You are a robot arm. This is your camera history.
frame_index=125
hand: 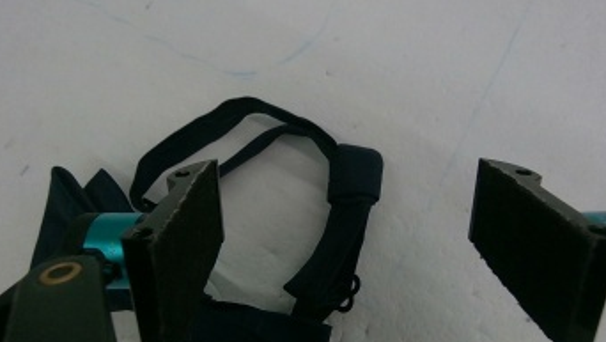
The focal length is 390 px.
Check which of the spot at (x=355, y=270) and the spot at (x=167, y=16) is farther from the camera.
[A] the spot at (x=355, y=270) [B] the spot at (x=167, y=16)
B
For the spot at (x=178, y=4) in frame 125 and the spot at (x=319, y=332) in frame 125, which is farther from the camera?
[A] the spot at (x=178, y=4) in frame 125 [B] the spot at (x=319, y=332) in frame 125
A
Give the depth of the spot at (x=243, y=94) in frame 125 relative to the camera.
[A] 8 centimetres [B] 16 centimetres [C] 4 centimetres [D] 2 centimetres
B
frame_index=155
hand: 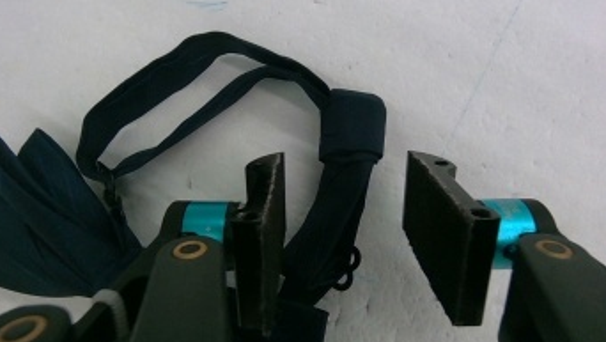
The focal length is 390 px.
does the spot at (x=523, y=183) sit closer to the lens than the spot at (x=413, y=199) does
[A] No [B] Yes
A
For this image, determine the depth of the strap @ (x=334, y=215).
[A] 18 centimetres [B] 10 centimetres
B
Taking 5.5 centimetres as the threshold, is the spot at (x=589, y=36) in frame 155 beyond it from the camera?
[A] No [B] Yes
B
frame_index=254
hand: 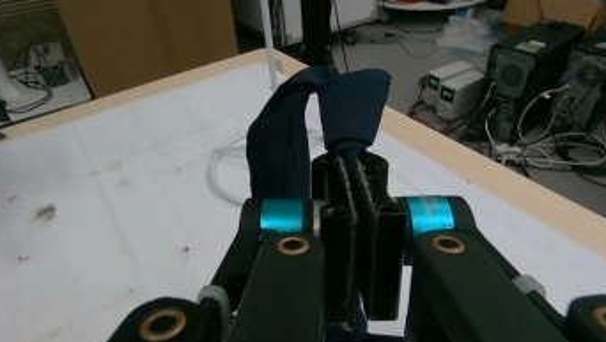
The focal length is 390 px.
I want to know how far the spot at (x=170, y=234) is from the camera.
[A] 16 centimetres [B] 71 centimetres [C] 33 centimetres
C
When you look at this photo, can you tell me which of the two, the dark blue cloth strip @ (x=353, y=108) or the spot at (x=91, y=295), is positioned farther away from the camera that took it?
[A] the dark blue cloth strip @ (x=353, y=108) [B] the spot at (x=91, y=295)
B
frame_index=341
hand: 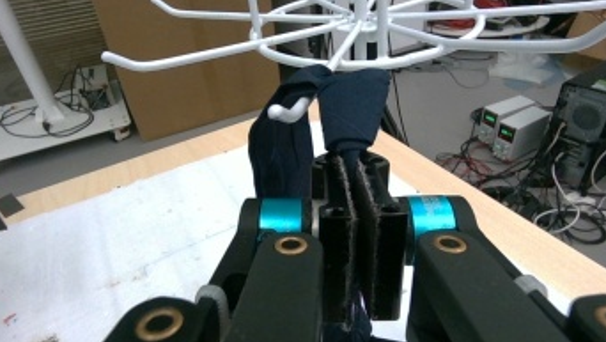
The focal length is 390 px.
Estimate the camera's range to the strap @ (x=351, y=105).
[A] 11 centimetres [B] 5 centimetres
A
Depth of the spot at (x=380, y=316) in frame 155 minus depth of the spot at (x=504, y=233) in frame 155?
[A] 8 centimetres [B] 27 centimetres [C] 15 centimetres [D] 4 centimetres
D
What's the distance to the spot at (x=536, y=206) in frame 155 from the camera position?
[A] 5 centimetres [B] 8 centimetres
B
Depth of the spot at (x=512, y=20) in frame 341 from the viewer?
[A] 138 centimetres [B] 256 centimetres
B
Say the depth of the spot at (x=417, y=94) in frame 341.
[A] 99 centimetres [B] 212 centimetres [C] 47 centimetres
B
